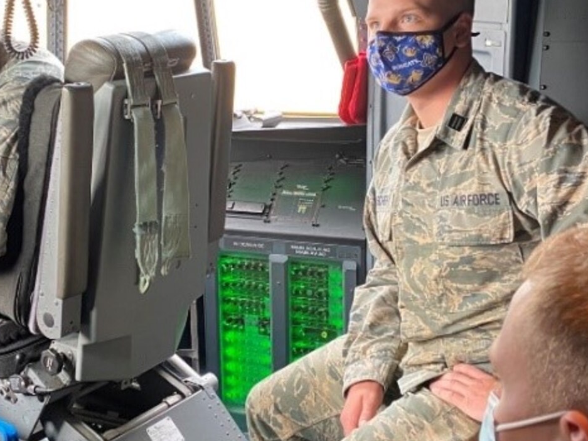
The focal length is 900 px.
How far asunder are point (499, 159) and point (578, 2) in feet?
3.27

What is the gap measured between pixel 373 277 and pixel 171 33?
938 mm

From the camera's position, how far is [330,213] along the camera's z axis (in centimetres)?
437

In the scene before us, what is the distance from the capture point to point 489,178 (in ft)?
7.49

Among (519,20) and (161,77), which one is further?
(519,20)

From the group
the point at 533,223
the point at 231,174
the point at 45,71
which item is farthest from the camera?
the point at 231,174

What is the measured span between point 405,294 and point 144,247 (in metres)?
0.75

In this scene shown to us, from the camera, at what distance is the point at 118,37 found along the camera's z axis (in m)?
2.51

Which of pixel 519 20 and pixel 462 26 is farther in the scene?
pixel 519 20

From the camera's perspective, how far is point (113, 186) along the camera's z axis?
2.55 metres

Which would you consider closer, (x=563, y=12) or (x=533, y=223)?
(x=533, y=223)

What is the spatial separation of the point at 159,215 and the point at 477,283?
0.92 metres

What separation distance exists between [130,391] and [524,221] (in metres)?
1.51

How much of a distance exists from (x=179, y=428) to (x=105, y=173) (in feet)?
3.02

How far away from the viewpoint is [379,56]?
2.46m

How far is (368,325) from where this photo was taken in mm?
2508

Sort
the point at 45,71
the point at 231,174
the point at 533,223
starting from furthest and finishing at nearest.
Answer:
the point at 231,174 > the point at 45,71 > the point at 533,223

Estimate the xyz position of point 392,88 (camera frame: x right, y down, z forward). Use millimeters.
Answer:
(275, -367, 2498)

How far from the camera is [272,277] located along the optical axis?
4186 mm

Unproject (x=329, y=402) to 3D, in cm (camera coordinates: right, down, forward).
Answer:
(10, 51, 255)

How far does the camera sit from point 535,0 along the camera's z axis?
3057mm

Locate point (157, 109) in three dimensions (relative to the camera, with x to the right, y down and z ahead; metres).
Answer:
(-0.38, -0.31, 2.54)

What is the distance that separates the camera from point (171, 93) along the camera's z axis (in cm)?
255
